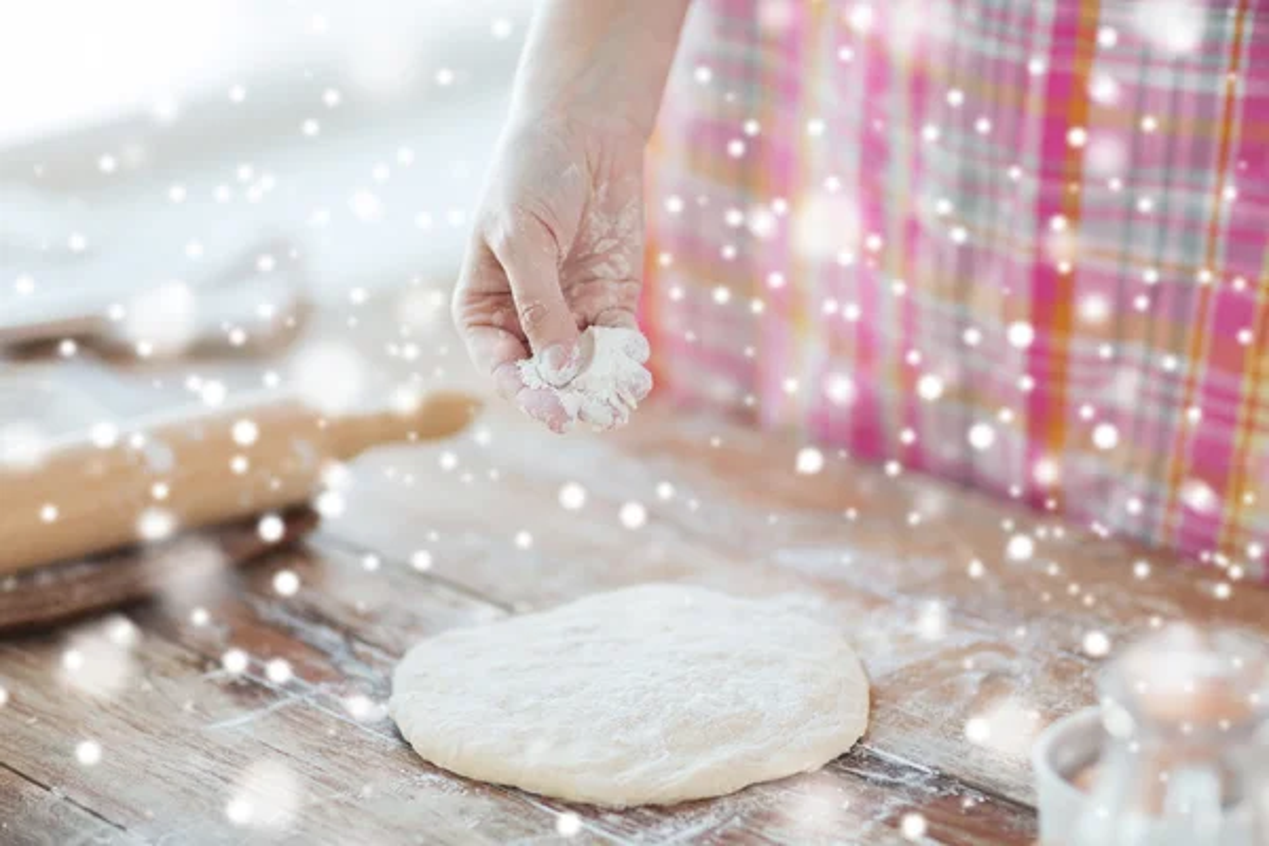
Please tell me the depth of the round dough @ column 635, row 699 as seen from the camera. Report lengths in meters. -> approximately 0.942 m
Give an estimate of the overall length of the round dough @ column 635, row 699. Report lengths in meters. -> approximately 0.185 m
